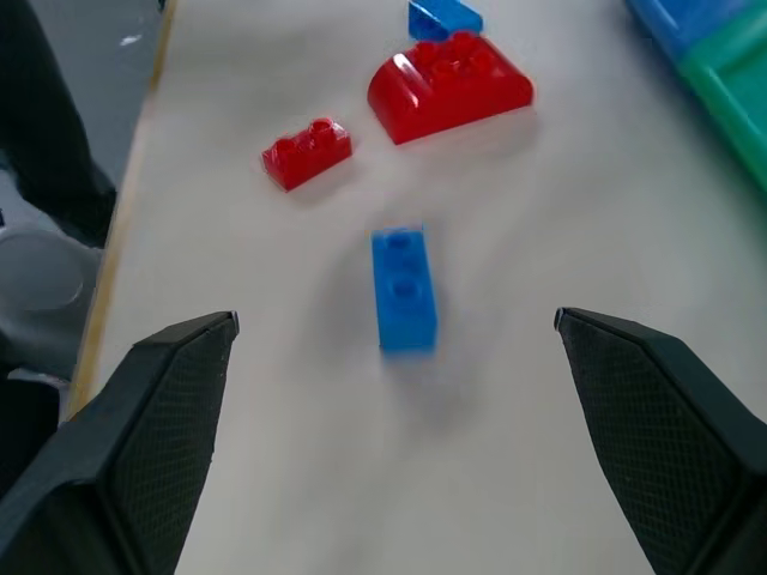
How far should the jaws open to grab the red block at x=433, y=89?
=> approx. 3.6 cm
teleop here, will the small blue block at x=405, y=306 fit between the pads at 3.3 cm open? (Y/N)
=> Y
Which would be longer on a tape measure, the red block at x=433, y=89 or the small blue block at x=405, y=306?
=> the red block
